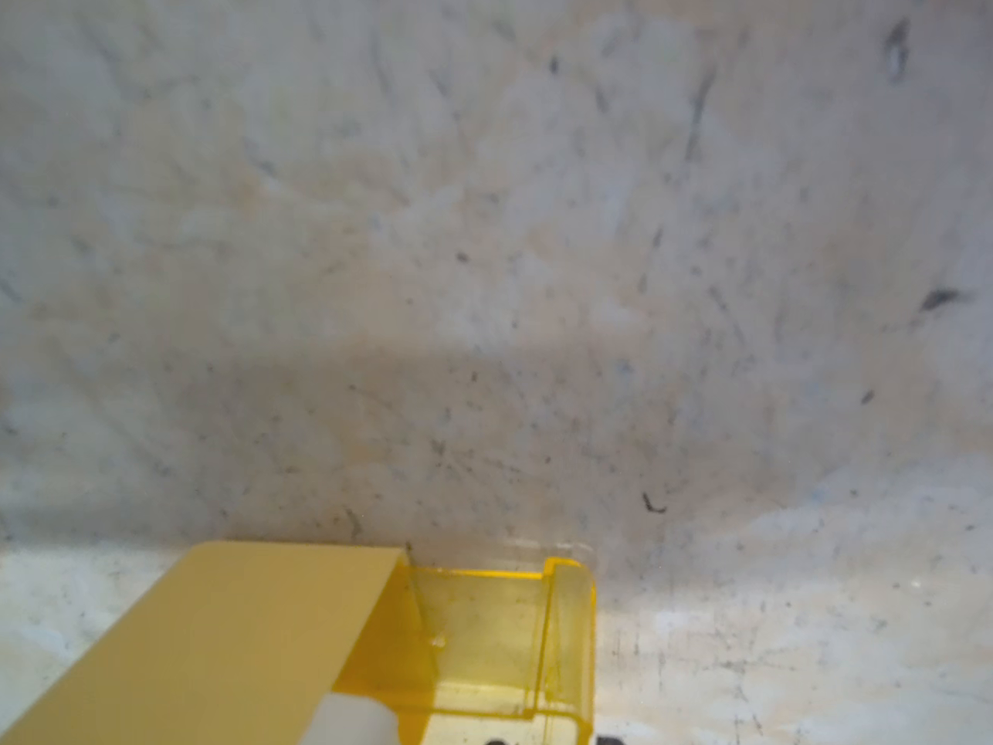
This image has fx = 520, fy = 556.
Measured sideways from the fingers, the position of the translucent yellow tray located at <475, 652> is 0.8 in to the left.
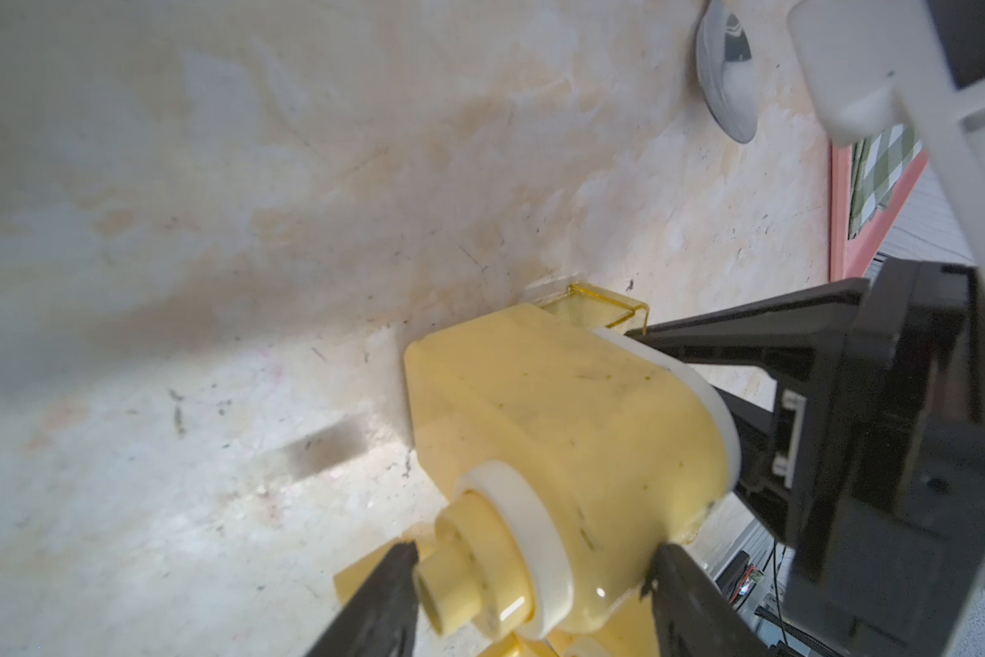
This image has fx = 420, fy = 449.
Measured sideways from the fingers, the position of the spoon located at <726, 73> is 3.6 in to the right.
